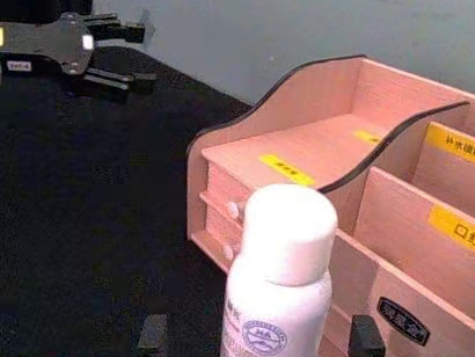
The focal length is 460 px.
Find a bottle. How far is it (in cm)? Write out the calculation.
Location: (276, 300)
Edge pixels: (225, 302), (327, 311)
Span in pixels = sqrt((327 - 225)^2 + (311 - 302)^2) = 102 px
Real span ≈ 4.1 cm
Distance = focal length * real span / span in pixels = 460 * 4.1 / 102 = 18.5 cm
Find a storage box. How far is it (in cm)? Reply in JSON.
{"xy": [426, 219], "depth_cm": 26.9}
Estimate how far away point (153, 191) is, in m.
0.450
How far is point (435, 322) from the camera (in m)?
0.214
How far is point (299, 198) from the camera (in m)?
0.172
